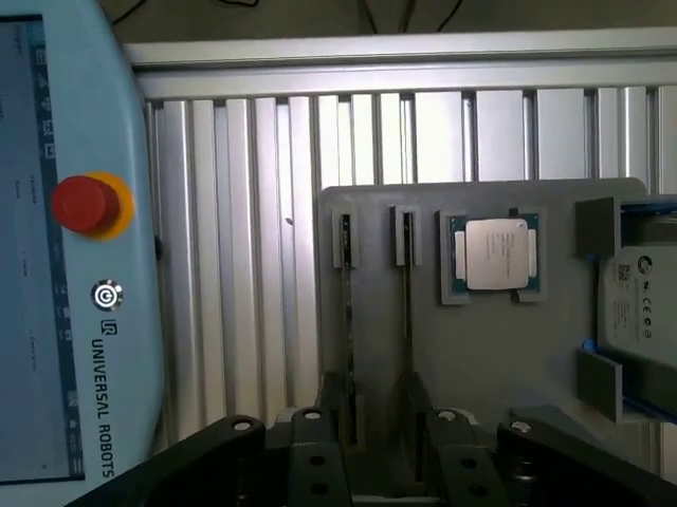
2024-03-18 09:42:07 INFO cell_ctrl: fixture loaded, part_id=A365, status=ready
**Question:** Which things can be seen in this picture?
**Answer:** Teach pendant, red button, black gripper, grey fixture, thin upright boards, silver chip, boxy drive, ribbed metal table

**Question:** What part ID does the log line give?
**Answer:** A365

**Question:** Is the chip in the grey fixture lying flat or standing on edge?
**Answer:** The chip is lying flat in its holder.

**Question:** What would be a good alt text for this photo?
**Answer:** A robot gripper hovers over a grey fixture holding computer parts on a ribbed metal table, beside a blue control panel.

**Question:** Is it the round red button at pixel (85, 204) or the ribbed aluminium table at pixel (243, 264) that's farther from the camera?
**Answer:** ribbed aluminium table

